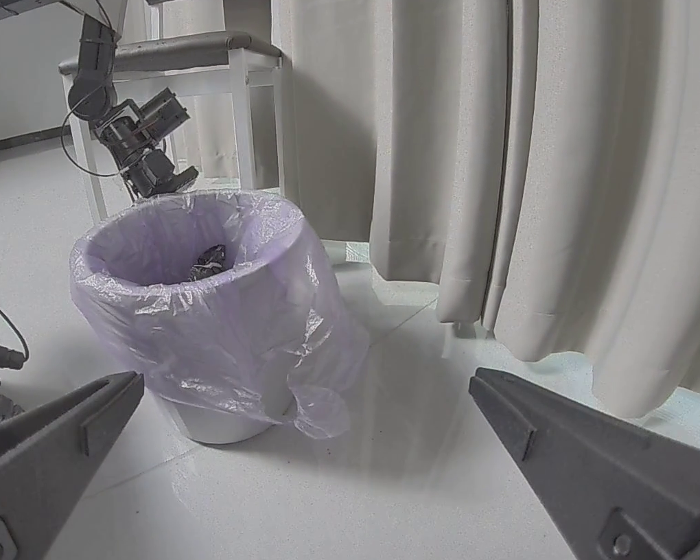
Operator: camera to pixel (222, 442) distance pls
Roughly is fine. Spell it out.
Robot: Fifteen inches.
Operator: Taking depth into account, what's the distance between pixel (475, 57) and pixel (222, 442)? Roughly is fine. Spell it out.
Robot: Twenty inches.
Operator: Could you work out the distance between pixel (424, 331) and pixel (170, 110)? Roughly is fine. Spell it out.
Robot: Twenty inches.
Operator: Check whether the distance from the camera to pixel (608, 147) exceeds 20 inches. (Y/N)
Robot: N.
